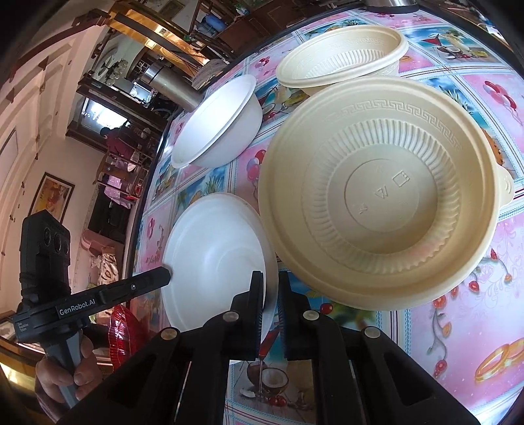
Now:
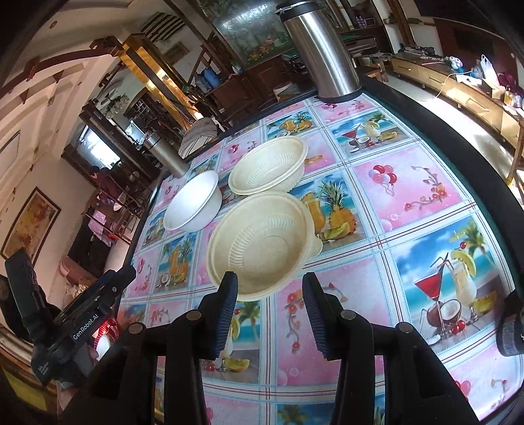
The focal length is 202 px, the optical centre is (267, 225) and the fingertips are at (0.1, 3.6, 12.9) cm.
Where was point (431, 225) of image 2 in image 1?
out of view
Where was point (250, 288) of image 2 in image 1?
[353, 260]
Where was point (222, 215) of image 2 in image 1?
[268, 133]
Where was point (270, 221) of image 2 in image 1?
[375, 133]
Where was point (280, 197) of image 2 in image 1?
[395, 86]
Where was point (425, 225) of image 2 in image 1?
out of view
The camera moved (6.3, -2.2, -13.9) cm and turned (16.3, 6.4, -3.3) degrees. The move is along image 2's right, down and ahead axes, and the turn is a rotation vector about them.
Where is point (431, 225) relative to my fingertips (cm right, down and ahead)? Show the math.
In image 1: out of view, so can't triangulate
Depth by eye ≈ 17.5 cm
Right of the camera ≈ 18.8 cm
Down from the camera ≈ 0.0 cm
From the fingertips = (right, down, depth) − fingertips = (18.8, 0.0, 17.5) − (0.1, 3.6, 12.9) = (18.7, -3.6, 4.6) cm
Between the fingers? no
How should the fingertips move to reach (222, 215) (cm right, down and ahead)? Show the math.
In image 1: (268, 133)
Lens distortion: small
With the camera's turn undone = (268, 133) rotated by (-16.3, -6.4, 3.3) degrees = (249, 195)
Shift in x = 249 − 222 = 27 px
Pixels from centre = 249 − 267 = -18 px
Depth = (focal length × move right − pixels from centre × move ahead) ÷ shift = (202 × 6.3 − (-18) × (-13.9)) ÷ 27 = (1272.6 − 250.2) ÷ 27 = 1022.4 ÷ 27 = 37.9 cm
Right of the camera ≈ -8.6 cm
Down from the camera ≈ -1.8 cm
From the fingertips = (right, down, depth) − fingertips = (-8.6, -1.8, 37.9) − (0.1, 3.6, 12.9) = (-8.7, -5.4, 25.0) cm
Between the fingers? no
